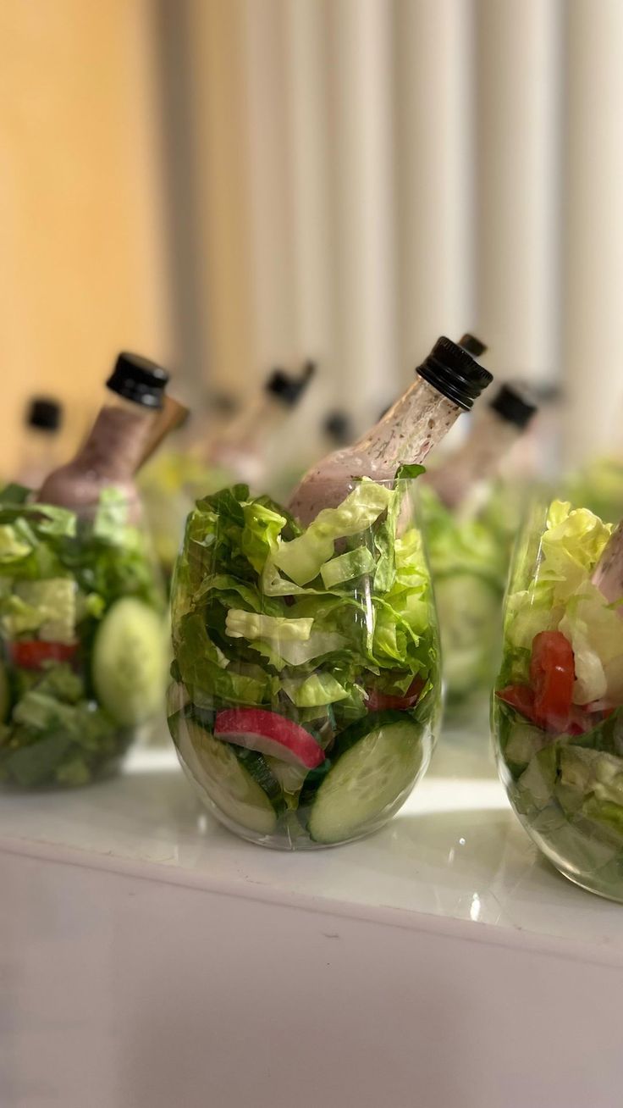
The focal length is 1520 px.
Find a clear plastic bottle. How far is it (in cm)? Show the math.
Pixel: (399, 429)
Edges: (297, 515), (476, 362)
Size in pixels = sqrt((476 - 297)^2 + (515 - 362)^2) = 235 px
Actual size: about 8.1 cm
Depth = focal length * actual size / size in pixels = 1520 * 8.1 / 235 = 52.4 cm
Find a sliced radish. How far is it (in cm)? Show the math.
Pixel: (269, 736)
Edges: (217, 717), (323, 755)
Size in pixels = sqrt((323 - 217)^2 + (755 - 717)^2) = 113 px
Actual size: about 3.7 cm
Depth = focal length * actual size / size in pixels = 1520 * 3.7 / 113 = 49.8 cm
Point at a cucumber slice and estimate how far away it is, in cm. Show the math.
Pixel: (130, 662)
Edges: (129, 726), (130, 596)
Size in pixels = sqrt((130 - 129)^2 + (726 - 596)^2) = 130 px
Actual size: about 5.1 cm
Depth = focal length * actual size / size in pixels = 1520 * 5.1 / 130 = 59.6 cm
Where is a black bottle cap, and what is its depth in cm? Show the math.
Pixel: (454, 373)
Edges: (431, 351), (479, 395)
Size in pixels = sqrt((479 - 431)^2 + (395 - 351)^2) = 65 px
Actual size: about 2.1 cm
Depth = focal length * actual size / size in pixels = 1520 * 2.1 / 65 = 49.1 cm
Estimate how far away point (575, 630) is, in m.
0.47
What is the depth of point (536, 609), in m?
0.50
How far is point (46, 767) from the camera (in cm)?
57.7
